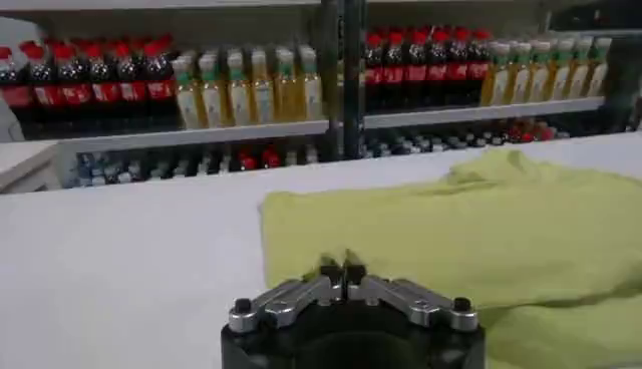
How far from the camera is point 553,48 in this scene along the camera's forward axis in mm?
1098

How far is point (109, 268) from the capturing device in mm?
318

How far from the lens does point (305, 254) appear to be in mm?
333

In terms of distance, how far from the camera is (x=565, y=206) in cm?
39.8

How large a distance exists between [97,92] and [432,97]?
0.994 meters

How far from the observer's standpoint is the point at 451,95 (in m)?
1.099

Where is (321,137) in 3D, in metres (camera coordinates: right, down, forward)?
(-0.002, -0.183, 1.192)

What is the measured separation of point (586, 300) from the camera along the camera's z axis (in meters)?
0.271

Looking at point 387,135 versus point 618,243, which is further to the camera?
point 387,135

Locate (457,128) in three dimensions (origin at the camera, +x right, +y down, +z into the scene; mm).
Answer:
(555, -244, 1347)

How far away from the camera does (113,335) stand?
24.8cm

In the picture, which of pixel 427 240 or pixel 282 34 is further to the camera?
pixel 282 34

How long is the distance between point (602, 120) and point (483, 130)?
409 mm

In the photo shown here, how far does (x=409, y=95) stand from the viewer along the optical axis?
1.072 metres

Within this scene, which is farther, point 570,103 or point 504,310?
point 570,103

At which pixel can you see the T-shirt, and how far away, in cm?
(482, 231), 36.0 cm

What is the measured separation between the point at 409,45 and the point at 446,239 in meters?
0.850

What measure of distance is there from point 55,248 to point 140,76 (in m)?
0.702
